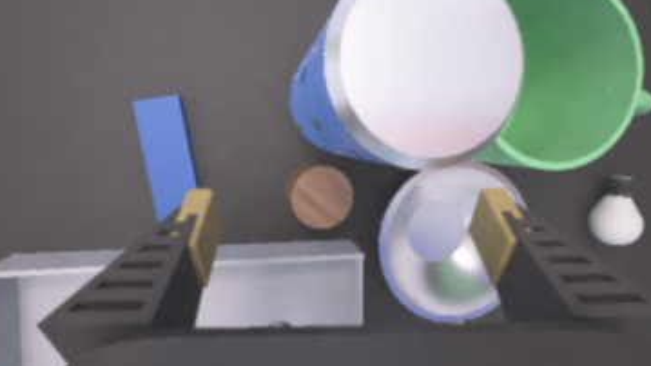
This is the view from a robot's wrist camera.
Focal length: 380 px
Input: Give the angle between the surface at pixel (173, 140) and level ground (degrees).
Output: 0°
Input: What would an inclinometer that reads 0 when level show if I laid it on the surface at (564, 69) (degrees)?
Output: 90°
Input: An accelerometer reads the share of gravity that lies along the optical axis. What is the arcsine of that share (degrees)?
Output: 78°
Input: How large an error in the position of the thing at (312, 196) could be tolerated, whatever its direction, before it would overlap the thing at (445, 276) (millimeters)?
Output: 20mm
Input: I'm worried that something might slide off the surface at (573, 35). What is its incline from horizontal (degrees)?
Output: 90°
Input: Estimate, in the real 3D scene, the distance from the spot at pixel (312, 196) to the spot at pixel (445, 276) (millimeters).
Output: 105mm
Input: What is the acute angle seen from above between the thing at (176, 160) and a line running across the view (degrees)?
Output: 80°
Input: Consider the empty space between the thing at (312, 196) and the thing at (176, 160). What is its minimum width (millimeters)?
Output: 49mm
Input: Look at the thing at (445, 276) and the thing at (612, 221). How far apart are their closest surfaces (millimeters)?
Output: 63mm
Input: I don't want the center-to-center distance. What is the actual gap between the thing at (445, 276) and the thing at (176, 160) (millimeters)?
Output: 97mm
